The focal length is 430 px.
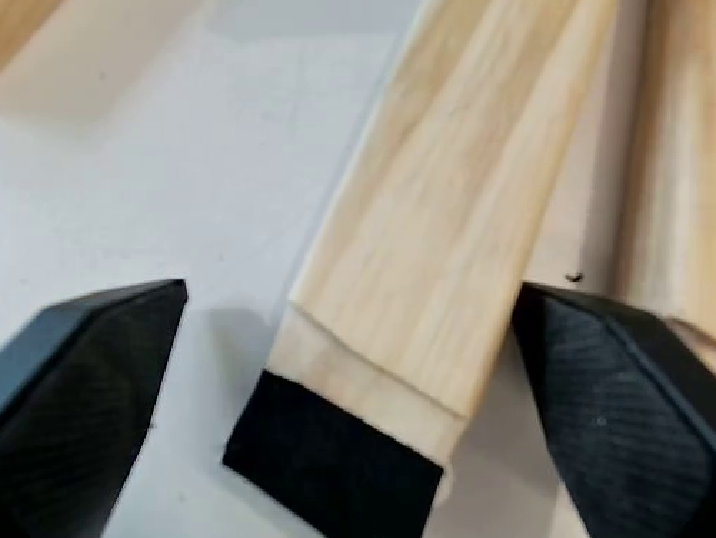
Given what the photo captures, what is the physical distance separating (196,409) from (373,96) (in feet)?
0.320

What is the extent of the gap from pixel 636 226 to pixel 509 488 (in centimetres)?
6.6

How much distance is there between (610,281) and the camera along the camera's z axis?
110mm

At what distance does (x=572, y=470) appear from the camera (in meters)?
0.076

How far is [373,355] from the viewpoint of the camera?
8.7 cm

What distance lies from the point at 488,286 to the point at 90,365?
72 mm

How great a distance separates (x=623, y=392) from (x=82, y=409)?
78mm

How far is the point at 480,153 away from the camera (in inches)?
3.86

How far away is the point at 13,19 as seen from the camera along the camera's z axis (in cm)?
13.4

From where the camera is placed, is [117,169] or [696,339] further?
[117,169]

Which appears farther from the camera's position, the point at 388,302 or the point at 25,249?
the point at 25,249

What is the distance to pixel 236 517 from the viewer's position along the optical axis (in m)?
0.093

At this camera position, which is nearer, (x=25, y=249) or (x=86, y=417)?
(x=86, y=417)

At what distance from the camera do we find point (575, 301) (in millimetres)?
78

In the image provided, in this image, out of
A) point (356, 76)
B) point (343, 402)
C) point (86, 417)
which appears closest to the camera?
point (86, 417)

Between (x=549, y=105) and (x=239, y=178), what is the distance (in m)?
0.080

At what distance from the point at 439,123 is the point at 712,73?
0.064m

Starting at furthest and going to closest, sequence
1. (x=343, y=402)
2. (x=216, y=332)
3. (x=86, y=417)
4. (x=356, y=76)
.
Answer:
(x=356, y=76), (x=216, y=332), (x=343, y=402), (x=86, y=417)

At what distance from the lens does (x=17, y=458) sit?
51 millimetres

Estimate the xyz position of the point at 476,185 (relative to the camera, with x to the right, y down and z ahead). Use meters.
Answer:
(0.026, -0.018, 0.096)

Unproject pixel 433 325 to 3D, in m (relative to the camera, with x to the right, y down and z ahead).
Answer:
(0.015, 0.011, 0.087)

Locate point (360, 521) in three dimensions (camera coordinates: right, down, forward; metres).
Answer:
(0.000, 0.048, 0.082)

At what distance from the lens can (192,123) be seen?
0.127 meters
